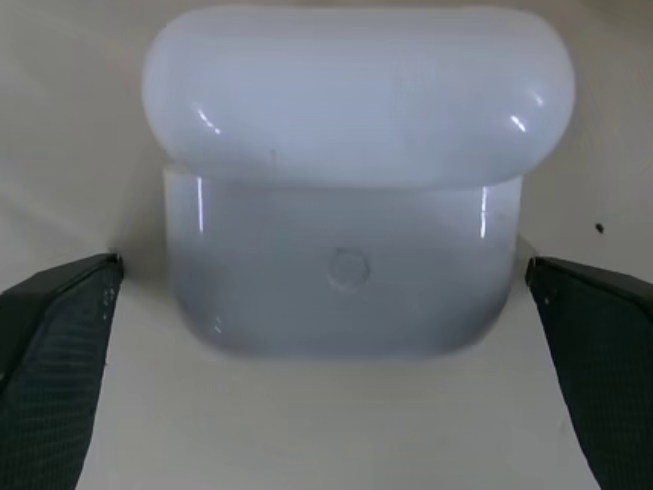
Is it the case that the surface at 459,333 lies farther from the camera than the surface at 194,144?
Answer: yes
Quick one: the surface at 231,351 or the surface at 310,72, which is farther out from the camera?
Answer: the surface at 231,351
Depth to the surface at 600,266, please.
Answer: 10 cm
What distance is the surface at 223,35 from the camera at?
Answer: 7 cm
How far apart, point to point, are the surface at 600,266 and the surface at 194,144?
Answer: 7 cm
